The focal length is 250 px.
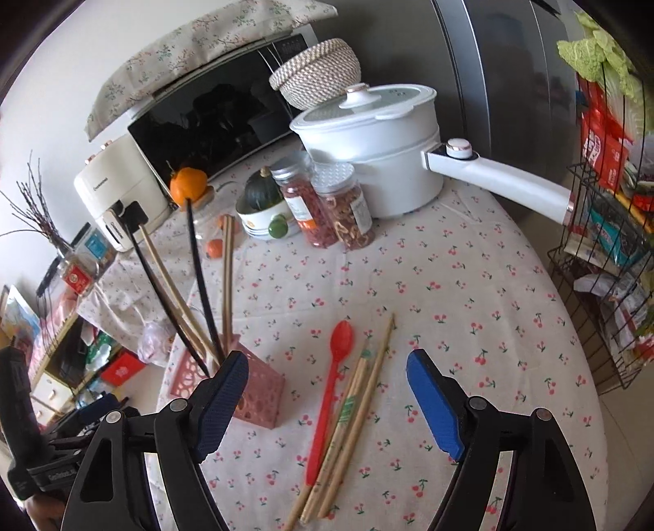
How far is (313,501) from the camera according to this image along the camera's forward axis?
17.6 cm

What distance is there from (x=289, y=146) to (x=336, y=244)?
1.208 ft

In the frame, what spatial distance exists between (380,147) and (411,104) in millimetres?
73

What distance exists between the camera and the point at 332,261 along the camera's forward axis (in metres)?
0.373

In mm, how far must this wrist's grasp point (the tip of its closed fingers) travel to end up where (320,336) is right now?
176

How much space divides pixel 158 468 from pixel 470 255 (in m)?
0.545

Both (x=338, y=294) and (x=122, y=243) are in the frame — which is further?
(x=122, y=243)

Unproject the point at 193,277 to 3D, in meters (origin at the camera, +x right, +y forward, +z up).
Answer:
(-0.389, 0.652, 0.031)

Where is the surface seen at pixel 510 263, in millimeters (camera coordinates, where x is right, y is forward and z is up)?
(234, 264, 32)

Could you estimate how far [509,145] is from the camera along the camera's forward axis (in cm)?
40.1

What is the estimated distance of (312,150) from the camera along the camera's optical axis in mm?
322

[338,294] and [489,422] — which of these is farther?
[338,294]

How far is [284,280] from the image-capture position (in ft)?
1.258

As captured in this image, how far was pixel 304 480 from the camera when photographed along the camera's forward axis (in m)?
0.198

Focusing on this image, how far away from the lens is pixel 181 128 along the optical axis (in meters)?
0.397

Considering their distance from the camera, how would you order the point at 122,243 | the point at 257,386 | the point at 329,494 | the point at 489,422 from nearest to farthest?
the point at 489,422 < the point at 329,494 < the point at 257,386 < the point at 122,243

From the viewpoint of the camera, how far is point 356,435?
0.696ft

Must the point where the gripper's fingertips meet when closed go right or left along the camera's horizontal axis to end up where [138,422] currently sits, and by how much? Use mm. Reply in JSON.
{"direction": "left", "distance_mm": 69}

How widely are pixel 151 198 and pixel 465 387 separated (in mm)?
757

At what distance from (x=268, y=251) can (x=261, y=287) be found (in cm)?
8.2

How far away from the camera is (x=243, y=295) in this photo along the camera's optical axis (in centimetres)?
39.3

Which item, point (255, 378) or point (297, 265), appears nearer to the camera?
point (255, 378)

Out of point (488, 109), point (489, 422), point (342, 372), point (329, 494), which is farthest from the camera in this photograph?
point (488, 109)

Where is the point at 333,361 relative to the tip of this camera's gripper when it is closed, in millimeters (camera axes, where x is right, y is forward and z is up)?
(3, 138, -44)

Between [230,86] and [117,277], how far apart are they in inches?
23.17

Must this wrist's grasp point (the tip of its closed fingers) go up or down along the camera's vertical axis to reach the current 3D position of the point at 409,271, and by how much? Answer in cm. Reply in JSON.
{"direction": "up", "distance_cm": 5.8}

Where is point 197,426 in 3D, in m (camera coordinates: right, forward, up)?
(-0.042, 0.064, -0.044)
